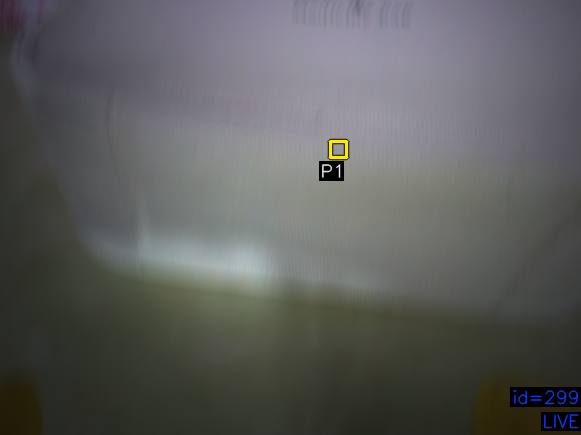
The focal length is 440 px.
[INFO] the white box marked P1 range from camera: 13.8 centimetres
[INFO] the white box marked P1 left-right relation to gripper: Right
